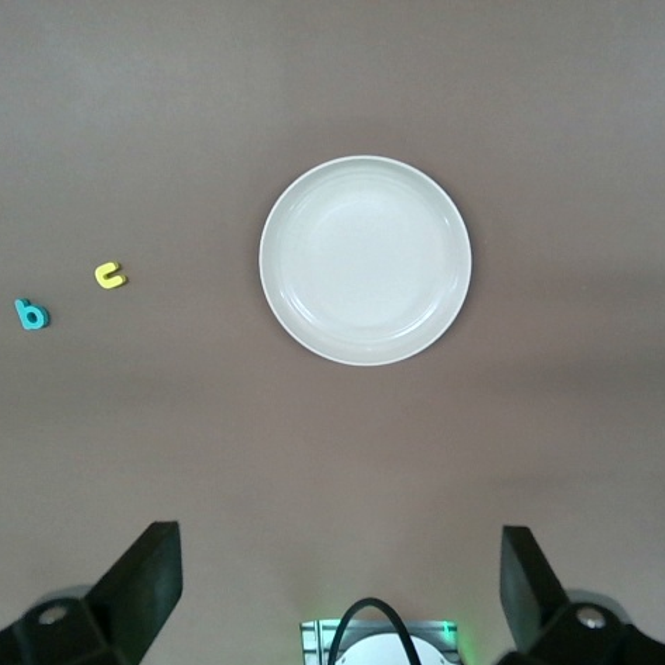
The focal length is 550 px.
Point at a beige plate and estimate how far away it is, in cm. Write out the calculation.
Position in the image: (366, 262)
Endpoints: (259, 261), (471, 261)
Size in pixels = 471 - 259 = 212 px
Actual size ~ 20.0 cm
Distance = focal length * actual size / size in pixels = 550 * 20.0 / 212 = 51.9 cm
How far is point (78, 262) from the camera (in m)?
0.539
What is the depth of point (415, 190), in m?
0.500
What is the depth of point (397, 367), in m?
0.566
